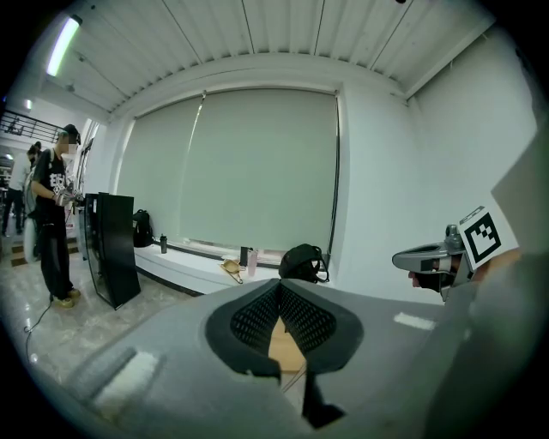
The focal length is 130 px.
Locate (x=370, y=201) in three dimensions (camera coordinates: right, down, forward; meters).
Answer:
(0.836, -0.141, 1.006)

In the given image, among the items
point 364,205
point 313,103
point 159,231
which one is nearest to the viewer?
point 364,205

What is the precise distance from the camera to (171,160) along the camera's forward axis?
4.355 feet

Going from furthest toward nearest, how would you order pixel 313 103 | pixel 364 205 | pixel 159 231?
pixel 159 231, pixel 313 103, pixel 364 205

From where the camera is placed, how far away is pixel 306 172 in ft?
4.117

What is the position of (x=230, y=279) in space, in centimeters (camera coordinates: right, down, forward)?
(-43.0, 59.4, 111.1)

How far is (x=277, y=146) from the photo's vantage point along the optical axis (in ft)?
4.119

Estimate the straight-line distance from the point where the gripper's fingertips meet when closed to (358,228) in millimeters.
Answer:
1150

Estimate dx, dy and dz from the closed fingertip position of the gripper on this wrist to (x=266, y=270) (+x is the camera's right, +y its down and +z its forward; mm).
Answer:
(-112, 516, 1202)

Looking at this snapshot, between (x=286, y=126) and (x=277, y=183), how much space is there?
654 mm

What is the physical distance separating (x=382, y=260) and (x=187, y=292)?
206.9 centimetres

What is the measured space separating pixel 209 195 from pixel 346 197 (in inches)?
53.92

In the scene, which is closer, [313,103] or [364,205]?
[364,205]

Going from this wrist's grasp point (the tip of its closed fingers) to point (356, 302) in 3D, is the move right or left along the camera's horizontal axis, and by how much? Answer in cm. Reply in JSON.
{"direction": "right", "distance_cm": 3.6}

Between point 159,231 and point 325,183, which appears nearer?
point 325,183

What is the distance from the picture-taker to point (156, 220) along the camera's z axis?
1372mm

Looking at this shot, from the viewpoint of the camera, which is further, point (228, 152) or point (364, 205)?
point (228, 152)

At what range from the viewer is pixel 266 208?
4.216 feet

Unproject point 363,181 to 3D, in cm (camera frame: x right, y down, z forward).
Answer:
(77.3, -31.6, 100.6)

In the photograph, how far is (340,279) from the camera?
40.83 inches

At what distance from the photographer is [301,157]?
1.250 metres

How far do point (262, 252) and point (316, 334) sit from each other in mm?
1507

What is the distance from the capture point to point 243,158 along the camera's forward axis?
4.190 ft

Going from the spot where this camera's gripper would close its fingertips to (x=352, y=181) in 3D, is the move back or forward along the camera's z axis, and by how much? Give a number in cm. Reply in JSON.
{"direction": "forward", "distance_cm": 90.3}

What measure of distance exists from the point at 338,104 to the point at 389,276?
79.53 inches

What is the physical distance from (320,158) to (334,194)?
0.404 metres

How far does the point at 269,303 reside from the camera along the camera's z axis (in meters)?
0.083
